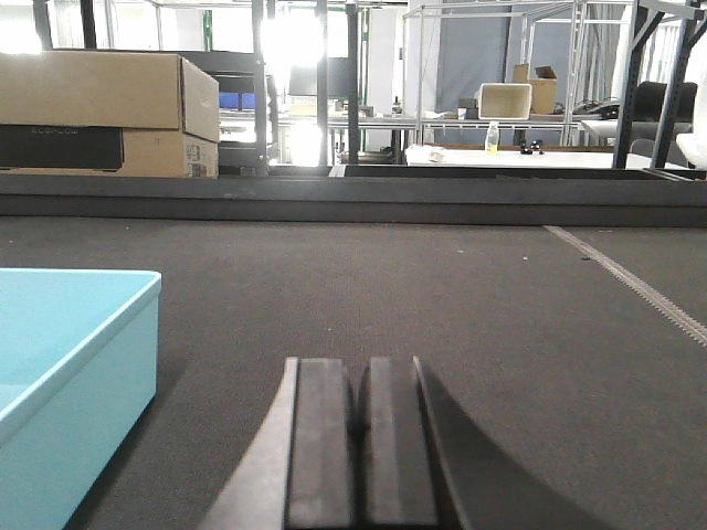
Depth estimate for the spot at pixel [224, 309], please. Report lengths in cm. Looks like 59.5 centimeters.
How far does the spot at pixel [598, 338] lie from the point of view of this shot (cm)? It's roughly 53.7 centimeters from the lens.
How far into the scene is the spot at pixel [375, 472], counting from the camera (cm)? About 8.2 centimeters from the camera.
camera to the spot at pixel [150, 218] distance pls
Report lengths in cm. 97.7 centimeters.
